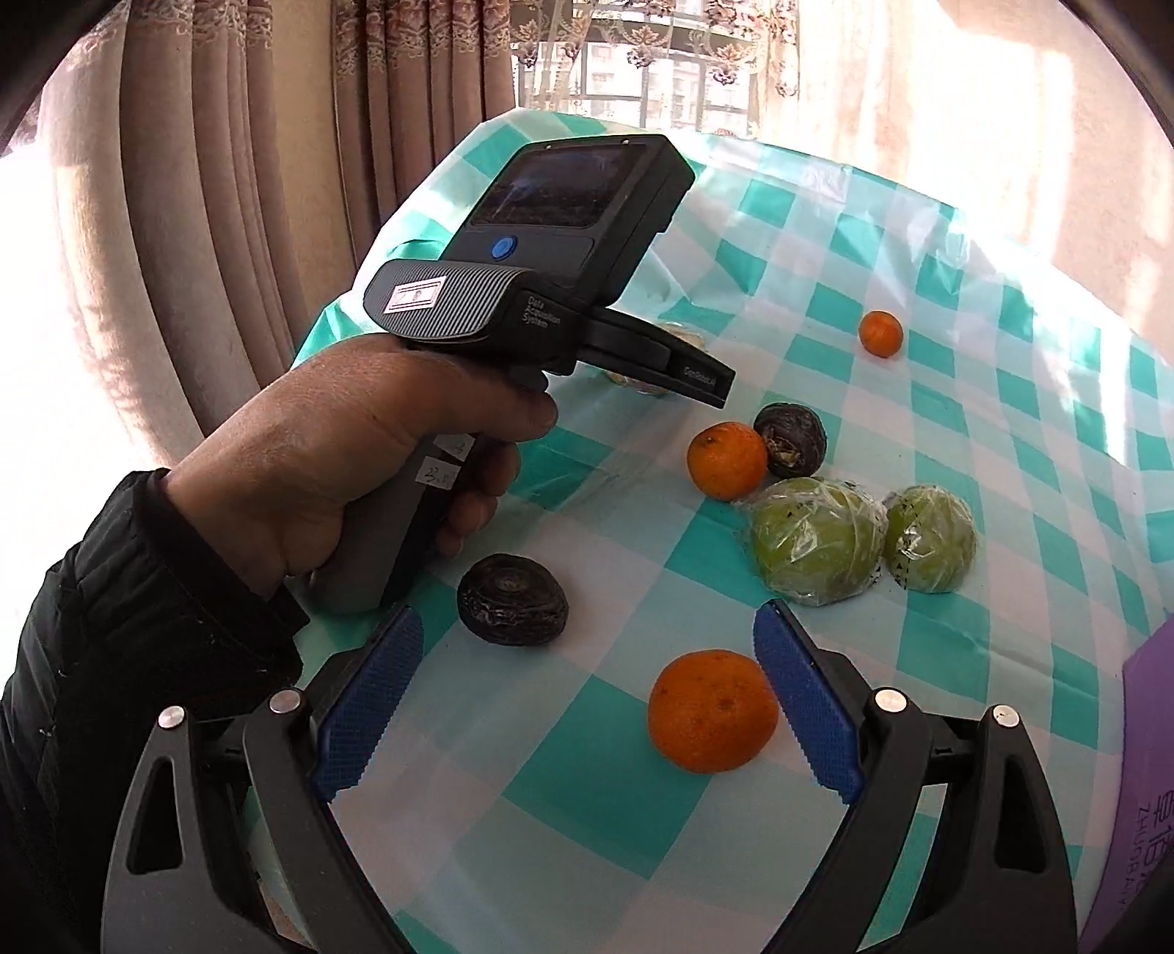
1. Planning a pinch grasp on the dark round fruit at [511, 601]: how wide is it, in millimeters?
38mm
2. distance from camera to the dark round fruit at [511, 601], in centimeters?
14.7cm
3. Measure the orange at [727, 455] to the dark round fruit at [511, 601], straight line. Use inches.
4.4in
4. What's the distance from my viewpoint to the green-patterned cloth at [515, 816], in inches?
4.6in
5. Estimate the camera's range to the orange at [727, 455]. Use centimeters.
19.2cm
